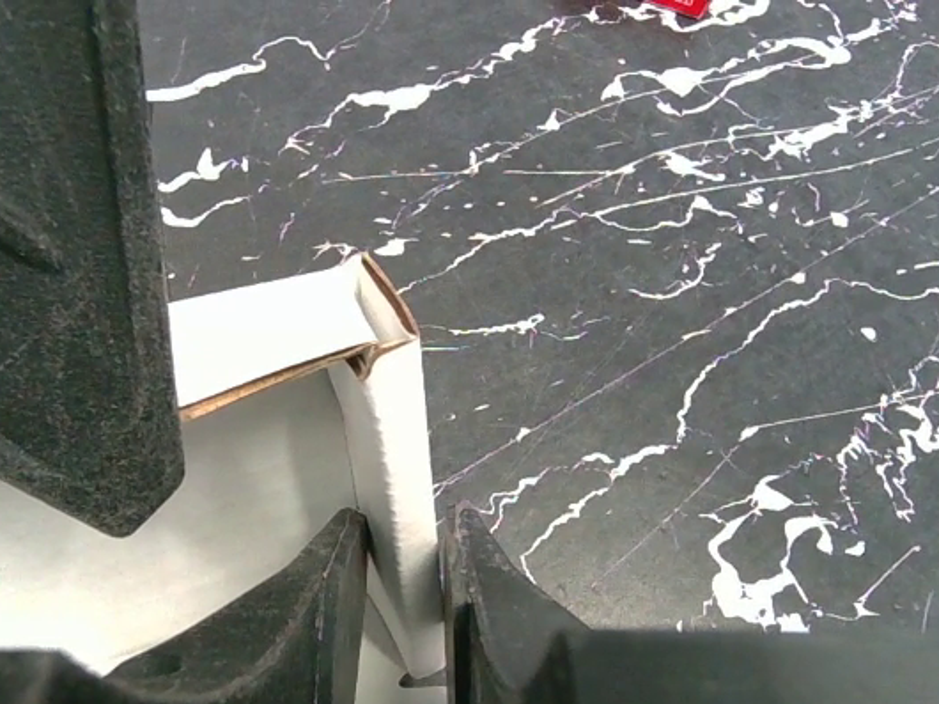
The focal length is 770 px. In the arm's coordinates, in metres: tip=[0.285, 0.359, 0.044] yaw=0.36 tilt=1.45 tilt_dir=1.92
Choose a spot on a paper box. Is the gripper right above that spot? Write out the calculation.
Paper box: at (395, 465)
Spot straight below the gripper: (402, 524)
Error right in the picture ≈ -0.003 m
Error up in the picture ≈ -0.006 m (measured parallel to the ground, though from here the point appears above the landing spot)
Picture right, in the arm's axes = (cos(yaw), sin(yaw)) = (cos(0.36), sin(0.36)) = (0.936, 0.352)
Picture up, in the arm's axes = (-sin(yaw), cos(yaw)) = (-0.352, 0.936)
Move = error right · picture right + error up · picture up = -0.003 · (0.936, 0.352) + (-0.006) · (-0.352, 0.936) = (-0.001, -0.007) m
Target = tip + move = (0.285, 0.359) + (-0.001, -0.007) = (0.284, 0.352) m
Length of the move = √((-0.001)² + (-0.007)²) = 0.007 m
Lined up (within 0.02 m)? 0.007 < 0.02, so yes
